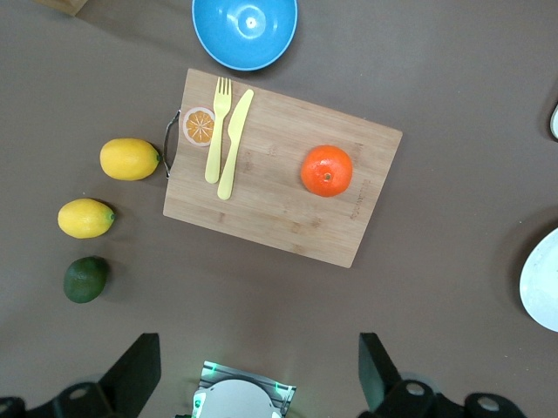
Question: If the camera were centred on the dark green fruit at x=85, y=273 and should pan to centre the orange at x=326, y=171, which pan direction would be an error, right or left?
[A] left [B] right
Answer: [A] left

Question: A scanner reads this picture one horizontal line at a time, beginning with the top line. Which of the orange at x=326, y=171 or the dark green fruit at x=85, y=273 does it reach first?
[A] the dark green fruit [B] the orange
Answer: [B] the orange

